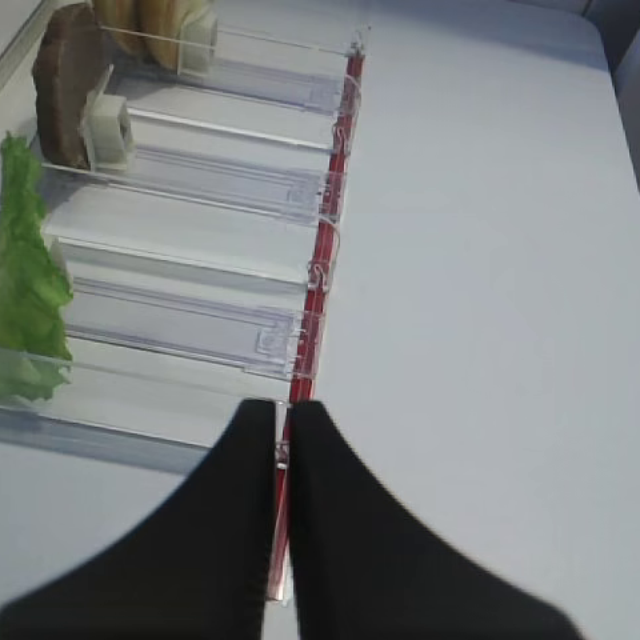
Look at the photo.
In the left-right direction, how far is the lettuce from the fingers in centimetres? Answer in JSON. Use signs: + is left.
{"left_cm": 10.4}

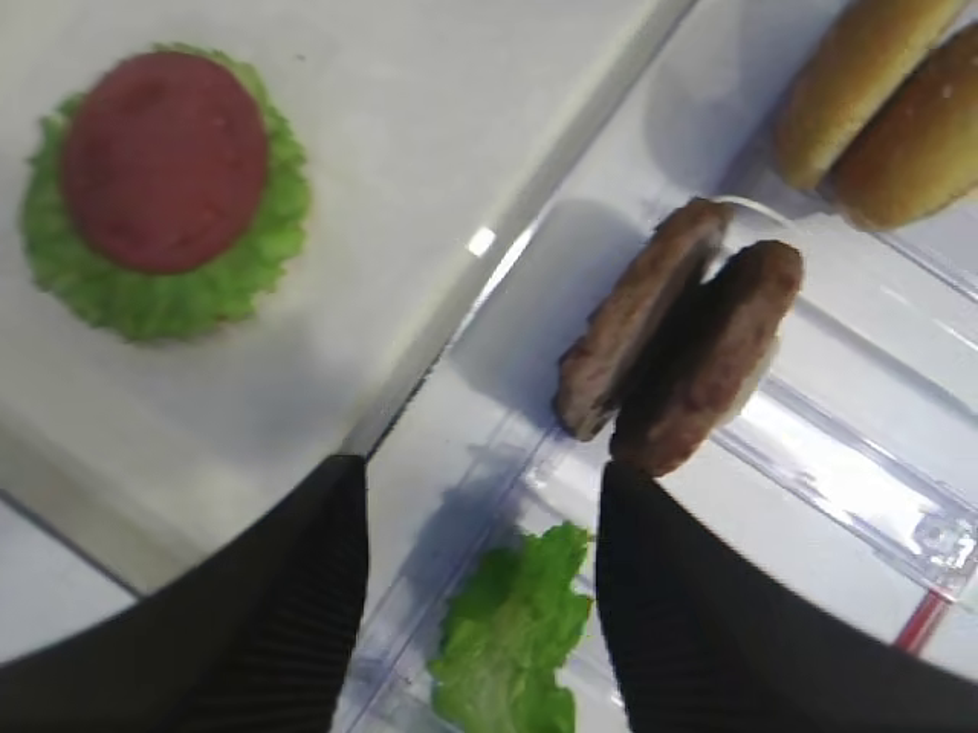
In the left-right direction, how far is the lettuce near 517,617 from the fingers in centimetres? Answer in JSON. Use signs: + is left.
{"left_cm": -0.9}

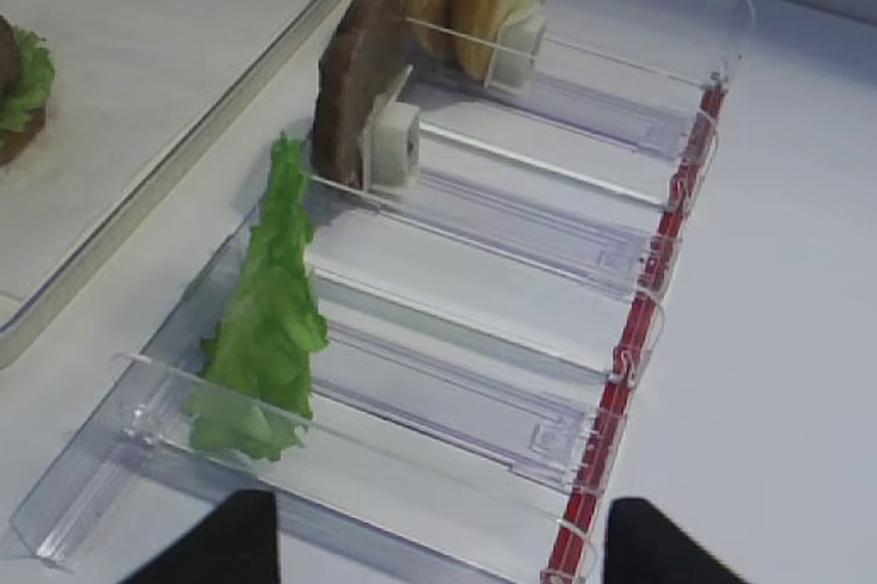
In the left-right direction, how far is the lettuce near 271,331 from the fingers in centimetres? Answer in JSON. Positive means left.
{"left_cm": 5.8}

